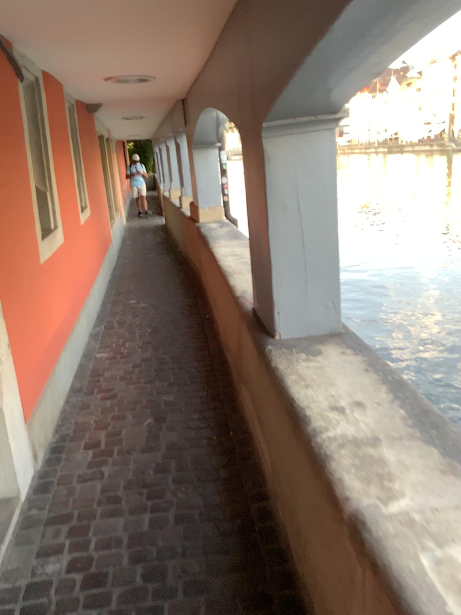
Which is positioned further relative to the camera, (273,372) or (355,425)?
(273,372)

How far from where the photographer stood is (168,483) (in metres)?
2.27

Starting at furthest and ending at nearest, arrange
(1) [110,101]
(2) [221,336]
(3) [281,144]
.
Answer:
(1) [110,101], (2) [221,336], (3) [281,144]

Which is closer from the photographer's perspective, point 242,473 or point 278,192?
point 278,192

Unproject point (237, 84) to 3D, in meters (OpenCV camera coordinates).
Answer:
(0.03, -0.94, 2.13)

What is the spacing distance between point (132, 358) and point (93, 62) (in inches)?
78.8

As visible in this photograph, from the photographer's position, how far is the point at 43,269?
2.93m

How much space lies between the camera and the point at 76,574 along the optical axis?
5.89ft

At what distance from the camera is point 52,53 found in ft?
8.85

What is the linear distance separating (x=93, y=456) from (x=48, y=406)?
46 centimetres

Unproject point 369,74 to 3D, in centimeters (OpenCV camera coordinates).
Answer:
(38, -64, 139)

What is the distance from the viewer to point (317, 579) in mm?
1398

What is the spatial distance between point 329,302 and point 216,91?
5.63 feet

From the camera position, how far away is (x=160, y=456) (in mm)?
2480

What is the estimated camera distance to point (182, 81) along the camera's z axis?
12.7 ft

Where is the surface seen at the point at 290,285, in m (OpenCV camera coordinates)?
(0.25, -0.08, 2.09)

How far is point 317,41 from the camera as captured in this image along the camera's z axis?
1185mm

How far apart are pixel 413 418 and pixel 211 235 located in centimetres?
355

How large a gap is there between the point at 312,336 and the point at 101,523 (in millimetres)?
1158

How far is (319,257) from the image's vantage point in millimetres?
2080

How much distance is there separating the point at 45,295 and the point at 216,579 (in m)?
1.87

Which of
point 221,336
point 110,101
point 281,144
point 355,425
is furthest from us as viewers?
point 110,101
